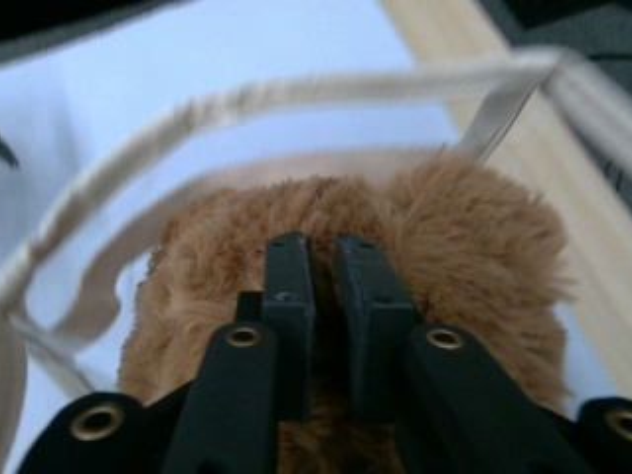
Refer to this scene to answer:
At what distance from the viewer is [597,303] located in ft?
1.00

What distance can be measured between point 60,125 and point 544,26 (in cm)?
142.2

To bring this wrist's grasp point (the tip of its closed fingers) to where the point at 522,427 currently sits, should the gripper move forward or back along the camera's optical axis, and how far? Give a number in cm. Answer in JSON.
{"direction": "back", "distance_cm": 5.7}

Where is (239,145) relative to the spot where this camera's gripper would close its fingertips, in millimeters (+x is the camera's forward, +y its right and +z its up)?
(233, -61, 81)

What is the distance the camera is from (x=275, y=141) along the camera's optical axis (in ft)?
1.14

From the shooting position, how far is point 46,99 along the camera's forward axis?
363 millimetres

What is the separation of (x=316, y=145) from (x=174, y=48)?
0.17m

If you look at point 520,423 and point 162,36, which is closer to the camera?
point 520,423

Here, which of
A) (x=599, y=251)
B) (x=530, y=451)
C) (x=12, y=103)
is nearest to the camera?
(x=530, y=451)

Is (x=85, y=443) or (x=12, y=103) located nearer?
(x=85, y=443)

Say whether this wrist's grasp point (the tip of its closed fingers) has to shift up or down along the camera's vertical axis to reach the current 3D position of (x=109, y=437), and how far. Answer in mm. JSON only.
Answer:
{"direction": "down", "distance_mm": 20}

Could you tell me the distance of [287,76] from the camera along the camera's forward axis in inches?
14.65

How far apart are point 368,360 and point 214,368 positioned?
0.097ft

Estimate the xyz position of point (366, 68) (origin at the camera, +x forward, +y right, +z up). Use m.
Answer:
(0.375, 0.043, 0.146)

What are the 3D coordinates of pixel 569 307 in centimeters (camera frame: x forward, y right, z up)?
(30.0, 16.7, -4.7)

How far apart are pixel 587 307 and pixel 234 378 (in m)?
0.31

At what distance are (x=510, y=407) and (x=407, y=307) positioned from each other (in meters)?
0.02

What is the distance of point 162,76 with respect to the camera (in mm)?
373

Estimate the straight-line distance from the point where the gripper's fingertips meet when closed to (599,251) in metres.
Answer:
0.29

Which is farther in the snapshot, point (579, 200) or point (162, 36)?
point (162, 36)

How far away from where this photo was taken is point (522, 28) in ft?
4.34

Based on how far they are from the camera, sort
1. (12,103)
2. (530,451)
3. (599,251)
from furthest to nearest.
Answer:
(12,103)
(599,251)
(530,451)

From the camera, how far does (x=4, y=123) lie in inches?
13.95

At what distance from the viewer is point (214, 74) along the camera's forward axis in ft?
1.23

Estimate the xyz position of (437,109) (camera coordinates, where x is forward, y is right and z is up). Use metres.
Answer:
(0.359, 0.098, 0.104)

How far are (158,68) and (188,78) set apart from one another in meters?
0.03

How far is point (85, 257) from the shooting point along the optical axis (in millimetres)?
310
